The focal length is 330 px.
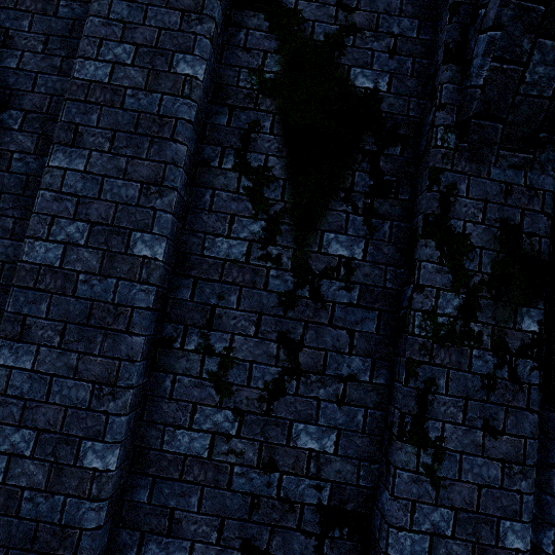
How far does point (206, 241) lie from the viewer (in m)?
2.74

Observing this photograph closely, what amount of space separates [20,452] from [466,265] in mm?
3408

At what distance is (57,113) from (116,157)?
0.92 meters

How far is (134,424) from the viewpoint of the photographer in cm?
246

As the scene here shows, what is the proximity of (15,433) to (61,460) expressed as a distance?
0.37 metres

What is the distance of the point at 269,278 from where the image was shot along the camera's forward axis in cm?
271

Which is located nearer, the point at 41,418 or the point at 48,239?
the point at 41,418

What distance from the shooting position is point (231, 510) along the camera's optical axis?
2.44 meters

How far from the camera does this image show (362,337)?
2.65 m

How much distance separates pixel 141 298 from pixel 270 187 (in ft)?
4.52

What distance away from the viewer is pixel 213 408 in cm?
255

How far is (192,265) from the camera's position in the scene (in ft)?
8.89

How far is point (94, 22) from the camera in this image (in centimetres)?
269

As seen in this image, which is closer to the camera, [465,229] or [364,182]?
[465,229]

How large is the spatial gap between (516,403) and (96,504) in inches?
117

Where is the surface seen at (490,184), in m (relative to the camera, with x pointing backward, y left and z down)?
(-2.55, -1.64, -0.71)

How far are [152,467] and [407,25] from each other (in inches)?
172

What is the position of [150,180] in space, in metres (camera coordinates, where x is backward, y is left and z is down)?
(-2.51, 0.96, -0.73)

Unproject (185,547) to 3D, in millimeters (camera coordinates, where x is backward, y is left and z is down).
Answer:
(-2400, 681, 2004)

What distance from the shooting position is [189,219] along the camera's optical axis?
277 centimetres

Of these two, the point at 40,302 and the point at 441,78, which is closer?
the point at 40,302
